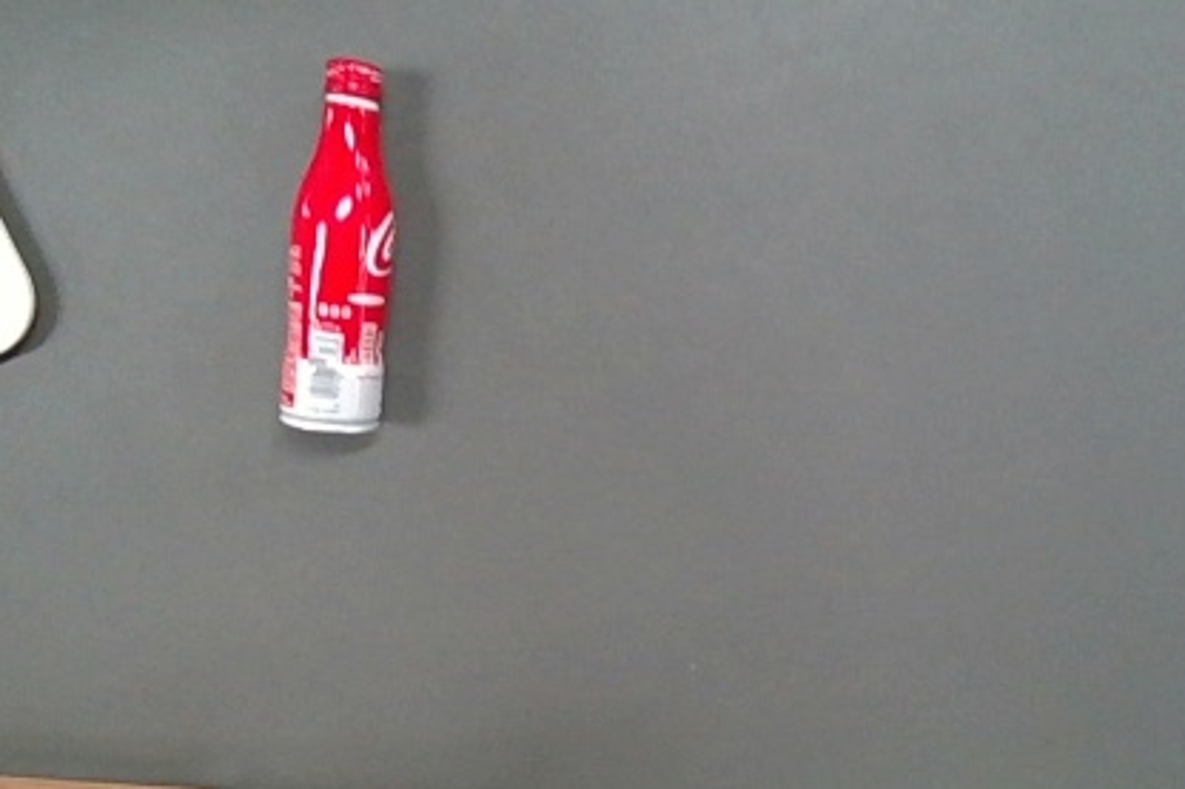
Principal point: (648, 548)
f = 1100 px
1. Estimate the offset from the camera to the bottle in inches, expressed along x right, y down, z forward.
(-6.2, -5.8, 22.1)
